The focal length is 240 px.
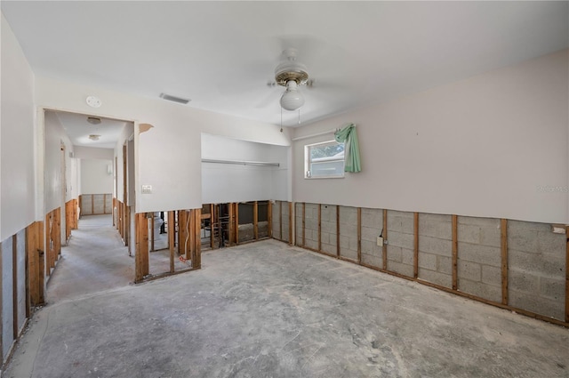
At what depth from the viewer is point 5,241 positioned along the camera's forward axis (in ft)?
6.27

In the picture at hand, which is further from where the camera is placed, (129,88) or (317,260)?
(317,260)

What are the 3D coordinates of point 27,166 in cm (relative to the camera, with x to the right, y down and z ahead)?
(-249, -21, 233)

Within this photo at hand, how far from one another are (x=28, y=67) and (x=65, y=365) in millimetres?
2803

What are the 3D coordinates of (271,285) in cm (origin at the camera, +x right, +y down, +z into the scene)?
(-18, 132, 331)

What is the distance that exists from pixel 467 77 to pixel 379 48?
142cm

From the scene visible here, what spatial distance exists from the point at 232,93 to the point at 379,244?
3.15 meters

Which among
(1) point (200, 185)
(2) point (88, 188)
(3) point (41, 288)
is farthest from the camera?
(2) point (88, 188)

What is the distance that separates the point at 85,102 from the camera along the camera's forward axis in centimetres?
298

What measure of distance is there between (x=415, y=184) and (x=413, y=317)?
173 cm

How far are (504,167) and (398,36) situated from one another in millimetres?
1889

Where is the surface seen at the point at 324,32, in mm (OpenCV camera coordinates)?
(337, -1303, 2010)

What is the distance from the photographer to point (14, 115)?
78.5 inches

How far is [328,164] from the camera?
4.71 meters

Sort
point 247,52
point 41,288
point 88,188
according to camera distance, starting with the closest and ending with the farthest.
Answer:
point 247,52
point 41,288
point 88,188

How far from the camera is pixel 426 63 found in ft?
8.33

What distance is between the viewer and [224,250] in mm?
5109

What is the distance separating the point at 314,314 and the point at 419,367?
1.02 m

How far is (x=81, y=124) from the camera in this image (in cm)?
462

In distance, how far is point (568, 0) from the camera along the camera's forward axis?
5.47ft

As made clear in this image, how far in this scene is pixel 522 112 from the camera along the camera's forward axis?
253cm

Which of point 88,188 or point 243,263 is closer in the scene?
point 243,263

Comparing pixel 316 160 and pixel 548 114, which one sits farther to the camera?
pixel 316 160
